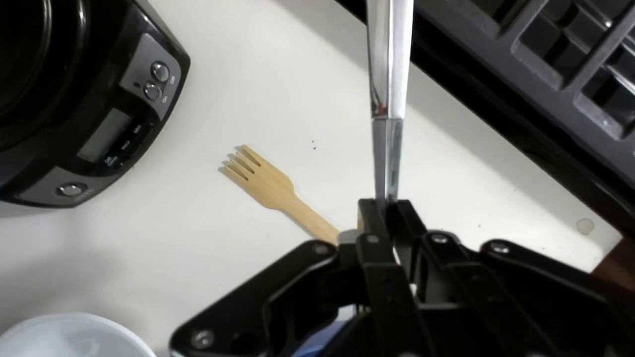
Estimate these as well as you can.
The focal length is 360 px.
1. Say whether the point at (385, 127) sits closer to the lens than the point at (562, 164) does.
yes
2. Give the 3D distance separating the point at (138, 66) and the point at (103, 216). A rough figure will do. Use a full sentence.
The actual distance between the point at (138, 66) and the point at (103, 216) is close to 0.12 m.
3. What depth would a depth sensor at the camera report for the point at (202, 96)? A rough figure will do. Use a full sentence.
The range from the camera to the point at (202, 96) is 0.26 m.
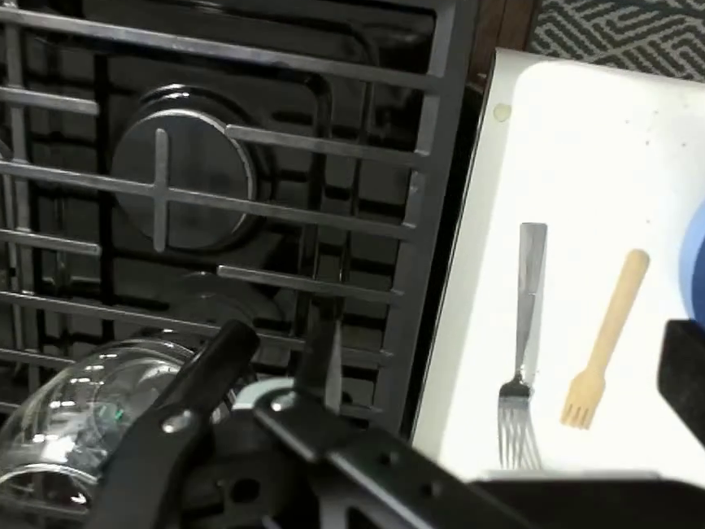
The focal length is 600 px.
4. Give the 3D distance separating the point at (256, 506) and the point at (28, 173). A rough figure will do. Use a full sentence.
The actual distance between the point at (256, 506) and the point at (28, 173) is close to 0.41 m.
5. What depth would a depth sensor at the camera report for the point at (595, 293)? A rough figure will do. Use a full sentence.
The range from the camera to the point at (595, 293) is 0.45 m.
